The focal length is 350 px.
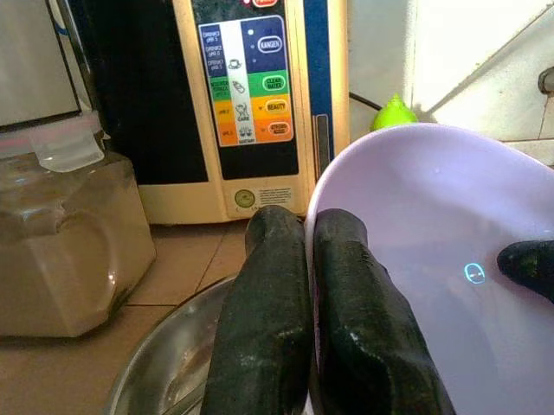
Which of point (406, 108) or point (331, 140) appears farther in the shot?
point (406, 108)

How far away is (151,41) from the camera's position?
11.15 inches

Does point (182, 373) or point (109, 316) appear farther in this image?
point (109, 316)

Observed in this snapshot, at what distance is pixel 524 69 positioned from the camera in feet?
1.376

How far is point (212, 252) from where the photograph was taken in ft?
1.093

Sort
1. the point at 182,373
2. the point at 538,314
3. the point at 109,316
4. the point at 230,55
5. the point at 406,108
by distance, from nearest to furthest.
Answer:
the point at 538,314 < the point at 182,373 < the point at 109,316 < the point at 230,55 < the point at 406,108

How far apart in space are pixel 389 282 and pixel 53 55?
0.262 metres

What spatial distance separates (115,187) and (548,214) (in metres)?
0.259

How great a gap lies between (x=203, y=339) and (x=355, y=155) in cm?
14.6

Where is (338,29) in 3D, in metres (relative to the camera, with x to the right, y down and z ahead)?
(0.048, -0.142, 0.274)

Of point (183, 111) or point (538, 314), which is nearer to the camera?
point (538, 314)

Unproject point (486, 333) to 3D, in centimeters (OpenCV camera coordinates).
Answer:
(8.9, 5.3, 14.7)

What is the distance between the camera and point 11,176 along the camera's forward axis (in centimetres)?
19.8

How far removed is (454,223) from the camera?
0.160 m

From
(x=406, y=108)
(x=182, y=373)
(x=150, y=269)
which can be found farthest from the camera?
(x=406, y=108)

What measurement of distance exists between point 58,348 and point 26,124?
15.2 centimetres

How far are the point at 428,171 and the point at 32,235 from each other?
0.720 feet

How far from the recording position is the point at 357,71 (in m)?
0.436

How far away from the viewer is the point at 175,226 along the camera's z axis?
0.383 metres

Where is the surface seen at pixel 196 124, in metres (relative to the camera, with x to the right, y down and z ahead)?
(-0.074, -0.074, 0.308)

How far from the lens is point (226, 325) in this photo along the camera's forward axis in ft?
0.197

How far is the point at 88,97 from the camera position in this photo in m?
0.309

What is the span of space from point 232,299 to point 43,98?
0.738ft
